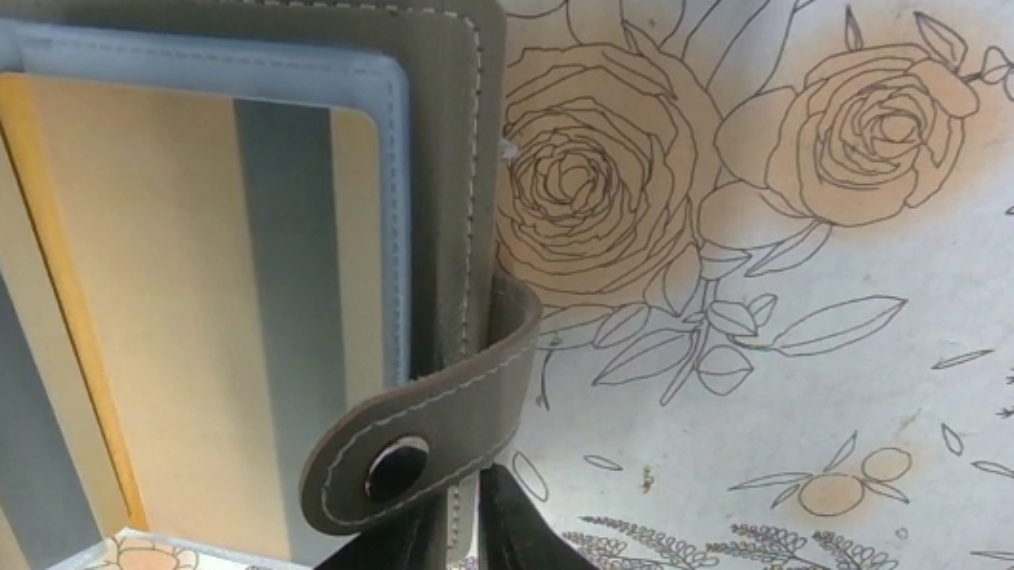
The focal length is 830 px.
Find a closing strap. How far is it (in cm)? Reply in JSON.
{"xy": [419, 435], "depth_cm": 10.9}
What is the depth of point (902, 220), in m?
0.122
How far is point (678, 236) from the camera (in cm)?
12.6
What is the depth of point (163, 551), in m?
0.172
